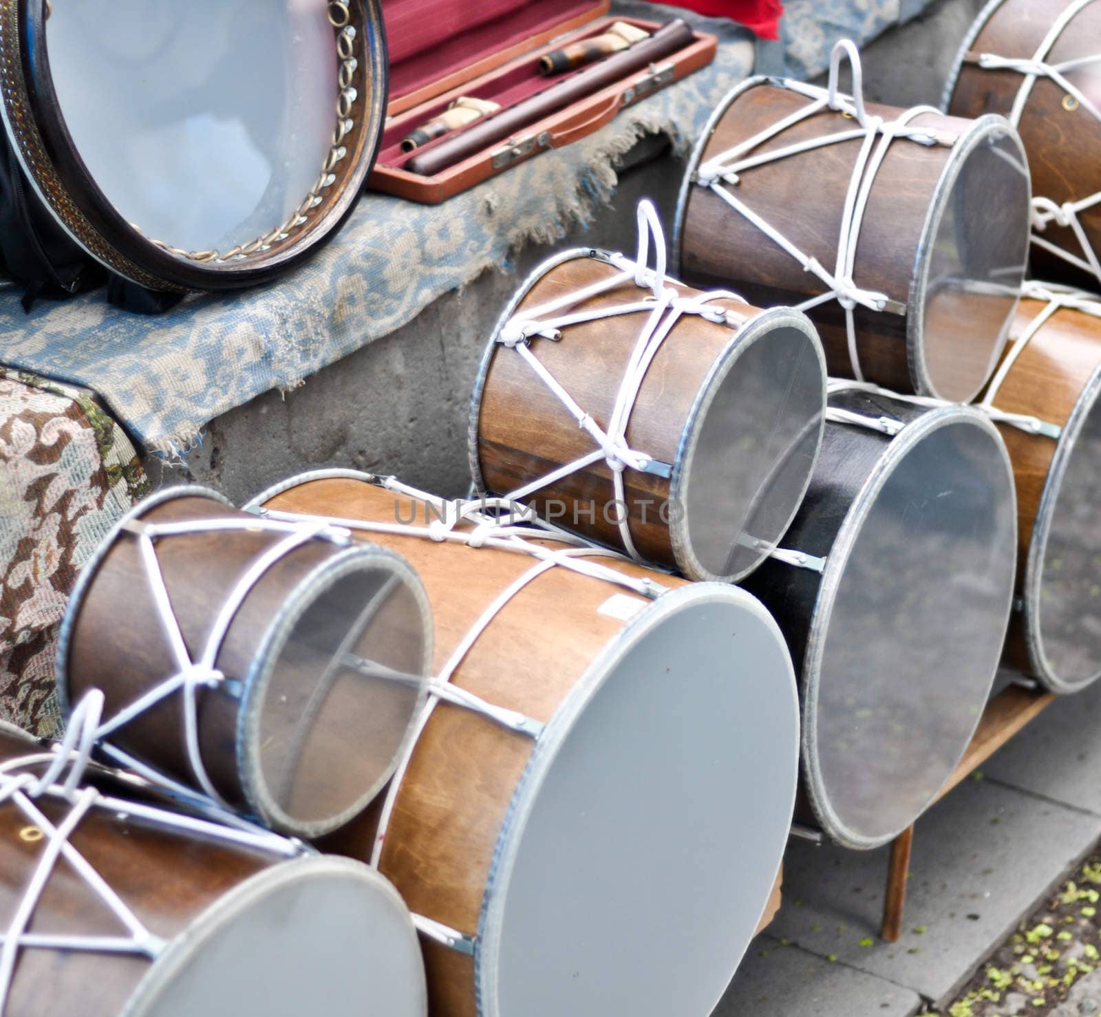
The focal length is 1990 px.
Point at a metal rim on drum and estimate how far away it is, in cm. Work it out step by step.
Position in the image: (829, 601)
Edges: (836, 839), (922, 416)
Span in pixels = sqrt((922 - 836)**2 + (839 - 416)**2) = 432 px
Real span ~ 31.0 cm
Depth = focal length * real span / span in pixels = 1990 * 31.0 / 432 = 142.8 cm
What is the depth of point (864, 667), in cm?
148.6
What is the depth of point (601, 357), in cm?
134.4
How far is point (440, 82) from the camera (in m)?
1.786
